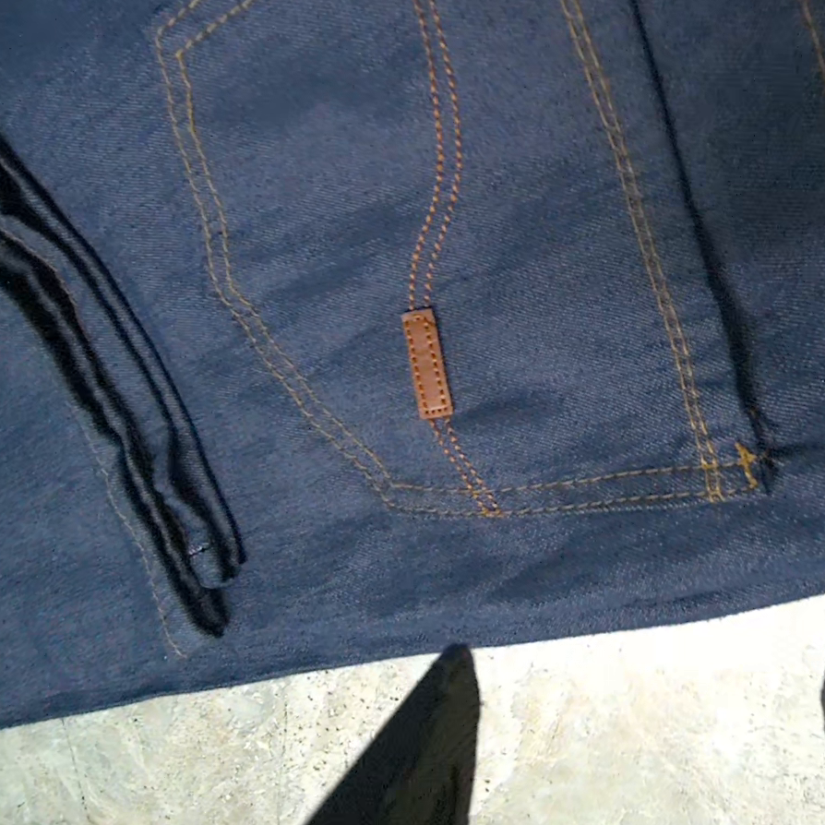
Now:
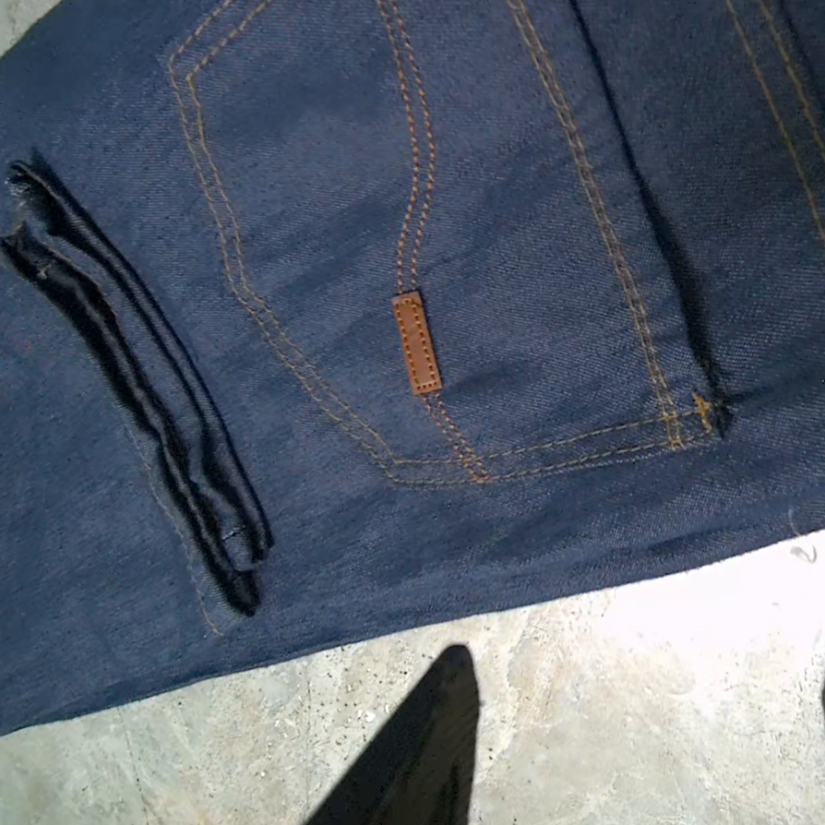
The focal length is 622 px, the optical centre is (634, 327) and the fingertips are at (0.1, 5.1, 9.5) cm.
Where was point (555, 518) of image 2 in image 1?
[572, 561]
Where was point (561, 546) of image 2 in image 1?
[580, 592]
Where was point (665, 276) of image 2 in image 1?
[714, 318]
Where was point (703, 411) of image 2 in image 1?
[747, 463]
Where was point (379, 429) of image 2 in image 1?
[376, 450]
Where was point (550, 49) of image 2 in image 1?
[607, 65]
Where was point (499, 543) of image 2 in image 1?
[508, 582]
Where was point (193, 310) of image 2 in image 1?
[167, 307]
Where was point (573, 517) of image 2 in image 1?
[594, 562]
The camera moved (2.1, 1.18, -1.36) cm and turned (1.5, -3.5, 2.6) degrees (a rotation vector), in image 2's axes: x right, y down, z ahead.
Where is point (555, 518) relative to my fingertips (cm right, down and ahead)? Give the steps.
In image 1: (572, 561)
Lens distortion: small
Without the rotation = (572, 561) rotated by (-1.5, 3.5, -2.6) degrees = (621, 581)
Shift in x = 621 - 555 = 66 px
Pixels from centre = 621 - 634 = -13 px
Depth = (focal length · move right - pixels from centre · move ahead) / shift = (622 · 2.1 - (-13) · (-1.36)) / 66 = (1306.2 - 17.68) / 66 = 1288.52 / 66 = 19.5 cm
Right of the camera ≈ -2.5 cm
Down from the camera ≈ 5.6 cm
Offset = (right, down, depth) - fingertips = (-2.5, 5.6, 19.5) - (0.1, 5.1, 9.5) = (-2.6, 0.5, 10.0) cm
Between the fingers? no
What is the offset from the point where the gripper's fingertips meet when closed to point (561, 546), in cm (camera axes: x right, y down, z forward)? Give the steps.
In image 1: (580, 592)
Lens distortion: small
Without the rotation = (580, 592) rotated by (-1.5, 3.5, -2.6) degrees = (630, 612)
Shift in x = 630 - 561 = 69 px
Pixels from centre = 630 - 634 = -4 px
Depth = (focal length · move right - pixels from centre · move ahead) / shift = (622 · 2.1 - (-4) · (-1.36)) / 69 = (1306.2 - 5.44) / 69 = 1300.76 / 69 = 18.9 cm
Right of the camera ≈ -2.2 cm
Down from the camera ≈ 6.2 cm
Offset = (right, down, depth) - fingertips = (-2.2, 6.2, 18.9) - (0.1, 5.1, 9.5) = (-2.3, 1.1, 9.4) cm
Between the fingers? no
